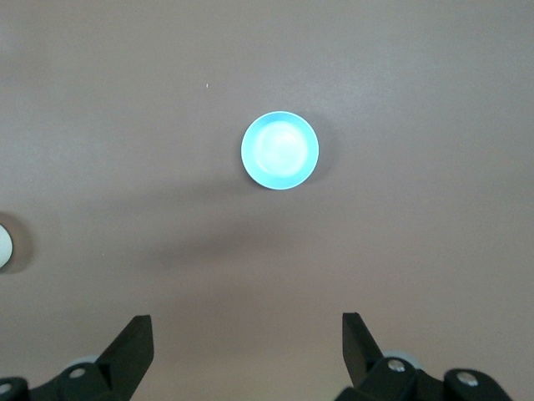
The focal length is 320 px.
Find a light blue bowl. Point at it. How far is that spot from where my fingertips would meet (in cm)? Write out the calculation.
Where the fingertips would meet: pixel (247, 319), depth ≈ 16.4 cm
Light blue bowl: pixel (280, 145), depth ≈ 53.8 cm
Ahead = object depth - fingertip depth = 53.8 - 16.4 = 37.4 cm
Right of the fingertips ≈ 3.0 cm
Down from the fingertips ≈ -15.3 cm
Distance = sqrt(ahead^2 + right^2 + down^2) = sqrt(37.4^2 + 3.0^2 + (-15.3)^2) = 40.5 cm
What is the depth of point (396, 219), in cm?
55.6
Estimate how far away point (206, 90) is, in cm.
52.9
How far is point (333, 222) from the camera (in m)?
0.563
